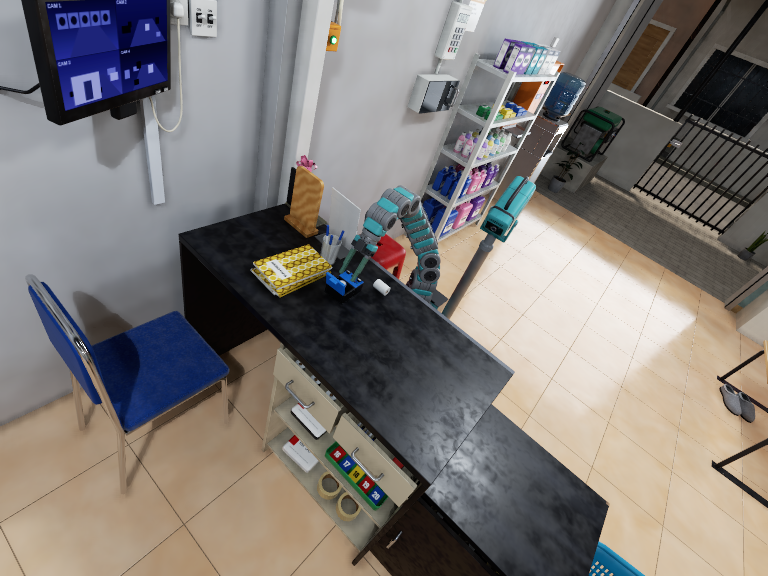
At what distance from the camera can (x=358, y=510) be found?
158.6 centimetres

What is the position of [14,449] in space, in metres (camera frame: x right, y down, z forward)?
(-1.433, 0.626, 1.506)

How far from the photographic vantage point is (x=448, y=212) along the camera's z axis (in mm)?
3046

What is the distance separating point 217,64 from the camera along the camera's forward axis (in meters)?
1.32

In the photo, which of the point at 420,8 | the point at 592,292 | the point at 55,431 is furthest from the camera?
the point at 592,292

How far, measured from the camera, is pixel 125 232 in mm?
1439

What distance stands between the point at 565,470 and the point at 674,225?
5843mm

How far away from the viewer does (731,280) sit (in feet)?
15.79

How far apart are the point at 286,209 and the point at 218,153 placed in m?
0.34

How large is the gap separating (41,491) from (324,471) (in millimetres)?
1043

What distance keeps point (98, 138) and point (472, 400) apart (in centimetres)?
141.1

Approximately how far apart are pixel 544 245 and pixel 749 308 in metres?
2.18

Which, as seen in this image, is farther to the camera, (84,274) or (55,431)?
(55,431)

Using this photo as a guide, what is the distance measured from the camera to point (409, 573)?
141.8 cm

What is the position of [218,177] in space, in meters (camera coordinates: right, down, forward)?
(-0.681, -0.455, 1.599)

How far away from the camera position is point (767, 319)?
146.25 inches

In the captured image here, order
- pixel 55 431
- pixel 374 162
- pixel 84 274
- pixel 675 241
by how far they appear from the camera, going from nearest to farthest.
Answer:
pixel 84 274, pixel 55 431, pixel 374 162, pixel 675 241

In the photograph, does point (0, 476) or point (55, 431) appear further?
point (55, 431)

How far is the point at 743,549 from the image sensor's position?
83.37 inches

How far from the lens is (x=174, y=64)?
1217 mm

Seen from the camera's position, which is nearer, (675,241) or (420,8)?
(420,8)

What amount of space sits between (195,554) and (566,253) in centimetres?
392.9

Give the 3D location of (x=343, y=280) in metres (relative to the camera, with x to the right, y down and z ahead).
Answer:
(-0.146, -0.027, 1.404)
